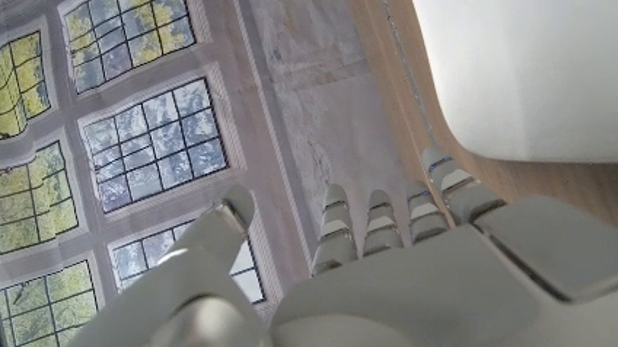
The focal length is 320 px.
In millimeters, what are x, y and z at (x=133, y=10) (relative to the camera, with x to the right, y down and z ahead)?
(-336, -289, 657)

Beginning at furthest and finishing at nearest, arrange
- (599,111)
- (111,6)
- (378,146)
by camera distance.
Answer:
(111,6) → (378,146) → (599,111)

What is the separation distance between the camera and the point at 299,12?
60.4 centimetres

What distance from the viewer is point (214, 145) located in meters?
0.60

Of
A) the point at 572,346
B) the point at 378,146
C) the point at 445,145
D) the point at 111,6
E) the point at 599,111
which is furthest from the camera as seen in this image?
the point at 111,6

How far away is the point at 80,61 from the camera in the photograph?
0.68 meters

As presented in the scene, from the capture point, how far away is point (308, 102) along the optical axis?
1.930 feet

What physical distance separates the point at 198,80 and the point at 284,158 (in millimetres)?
210

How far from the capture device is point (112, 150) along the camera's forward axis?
0.65 m

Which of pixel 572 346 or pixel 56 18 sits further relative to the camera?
pixel 56 18

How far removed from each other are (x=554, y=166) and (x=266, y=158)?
48.8 cm

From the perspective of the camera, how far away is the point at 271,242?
1.894 feet

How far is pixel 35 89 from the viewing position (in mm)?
708

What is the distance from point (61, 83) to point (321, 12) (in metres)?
0.53

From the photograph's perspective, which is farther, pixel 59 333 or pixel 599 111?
pixel 59 333

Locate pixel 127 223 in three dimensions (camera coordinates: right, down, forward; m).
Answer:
(-0.334, 0.086, 0.633)

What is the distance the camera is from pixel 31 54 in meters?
0.72

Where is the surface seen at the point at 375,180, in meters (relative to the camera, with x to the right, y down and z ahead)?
(0.119, 0.010, 0.564)

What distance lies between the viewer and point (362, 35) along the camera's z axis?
1.767 ft

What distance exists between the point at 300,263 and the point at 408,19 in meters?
0.41

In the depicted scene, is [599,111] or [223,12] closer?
[599,111]

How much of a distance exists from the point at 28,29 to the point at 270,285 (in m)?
0.70

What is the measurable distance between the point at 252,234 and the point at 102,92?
1.291 feet
